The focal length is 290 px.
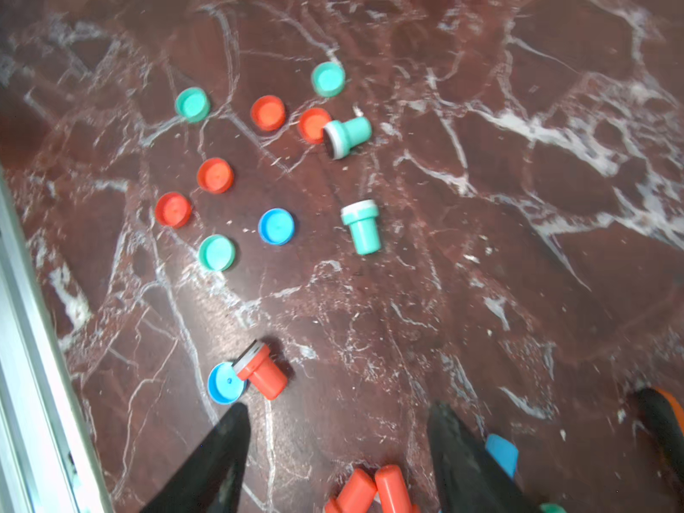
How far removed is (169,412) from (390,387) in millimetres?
165

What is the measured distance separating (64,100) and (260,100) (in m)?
0.19

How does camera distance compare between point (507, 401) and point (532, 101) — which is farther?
point (532, 101)

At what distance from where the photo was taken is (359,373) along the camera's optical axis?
21.1 cm

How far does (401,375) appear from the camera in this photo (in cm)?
20.9

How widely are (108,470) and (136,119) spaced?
0.868ft

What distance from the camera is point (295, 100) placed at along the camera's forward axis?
0.25 metres

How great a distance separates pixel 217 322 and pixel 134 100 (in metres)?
0.21

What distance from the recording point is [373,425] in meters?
0.20

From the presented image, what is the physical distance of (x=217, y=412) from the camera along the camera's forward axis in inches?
8.33

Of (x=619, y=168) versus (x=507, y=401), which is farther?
(x=619, y=168)

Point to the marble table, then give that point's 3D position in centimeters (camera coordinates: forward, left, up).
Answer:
[555,289], at (21.3, -15.6, -2.2)

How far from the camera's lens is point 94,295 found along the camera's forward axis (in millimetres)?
230

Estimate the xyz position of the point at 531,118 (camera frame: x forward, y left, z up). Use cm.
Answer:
(23.5, -15.4, 10.5)

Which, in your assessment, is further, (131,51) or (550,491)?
(131,51)

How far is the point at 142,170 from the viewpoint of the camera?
9.68 inches

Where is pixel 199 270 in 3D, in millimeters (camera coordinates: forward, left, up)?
(229, 114, -11)

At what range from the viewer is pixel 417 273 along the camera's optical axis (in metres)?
0.22
